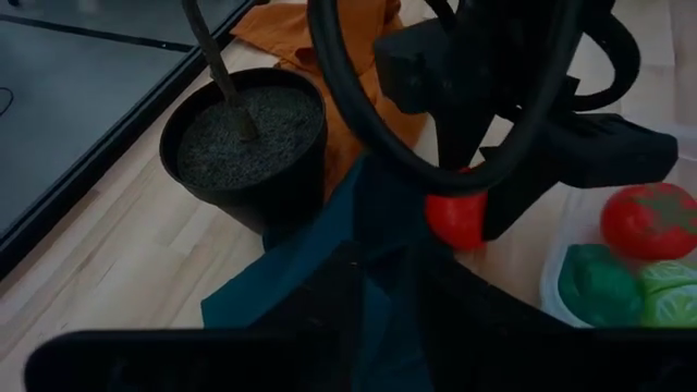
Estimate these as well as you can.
Operator: Please estimate how far the fruit at x=455, y=218 lies ahead of the gripper tips along its pointing axis.
A. 5.8 cm
B. 12.7 cm
C. 8.6 cm
D. 18.9 cm
Robot: B
Operator: does the tool need to go right to center on the fruit at x=455, y=218
A. No
B. Yes
Robot: B
